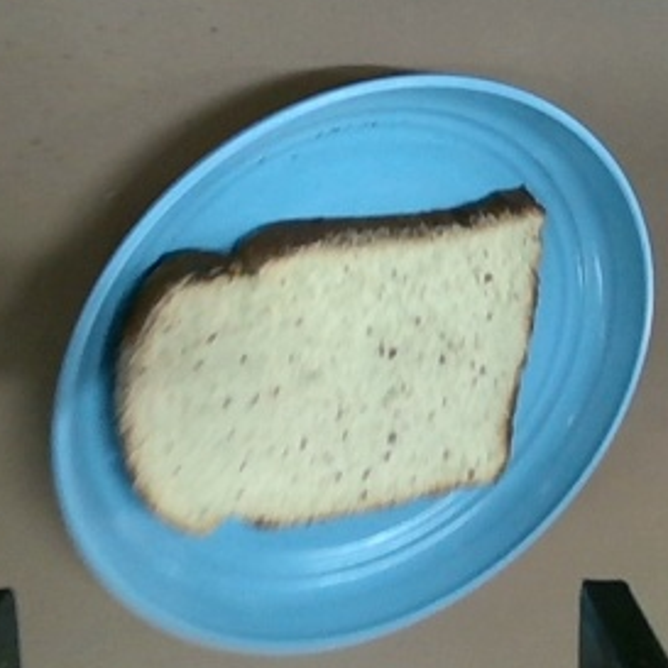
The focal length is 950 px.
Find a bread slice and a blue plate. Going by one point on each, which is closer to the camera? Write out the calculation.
Bread slice: pixel (334, 368), depth ≈ 28.4 cm
Blue plate: pixel (588, 263), depth ≈ 32.2 cm
Compare the depths: 28.4 < 32.2
Closer to the camera: bread slice
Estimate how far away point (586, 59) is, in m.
0.30
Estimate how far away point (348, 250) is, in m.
0.27
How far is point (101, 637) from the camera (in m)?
0.31
